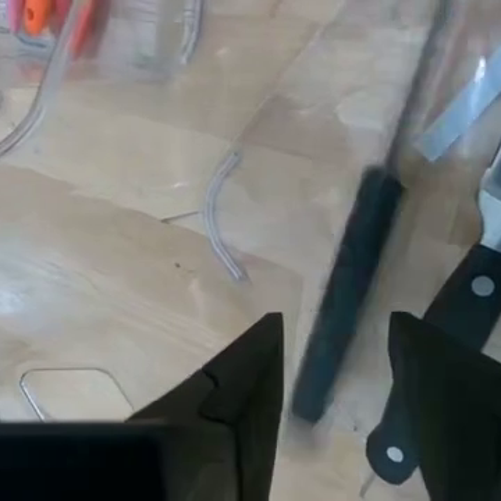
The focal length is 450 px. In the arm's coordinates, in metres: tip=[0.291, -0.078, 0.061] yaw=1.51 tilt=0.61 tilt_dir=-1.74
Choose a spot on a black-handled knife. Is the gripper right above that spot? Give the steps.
Black-handled knife: at (498, 265)
Where the gripper would land: (422, 263)
Gap right in the image: about 0.027 m
Gap up in the image: about 0.010 m
Image right, in the arm's axes = (cos(yaw), sin(yaw)) = (cos(1.51), sin(1.51)) = (0.061, 0.998)
Image up, in the arm's axes = (-sin(yaw), cos(yaw)) = (-0.998, 0.061)
Move = gap right * image right + gap up * image up = 0.027 * (0.061, 0.998) + 0.010 * (-0.998, 0.061) = (-0.008, 0.028) m
New position = tip + move = (0.291, -0.078) + (-0.008, 0.028) = (0.283, -0.050) m
Length of the move = sqrt((-0.008)^2 + 0.028^2) = 0.029 m
Lined up (within 0.02 m)? 0.029 >= 0.02, so no
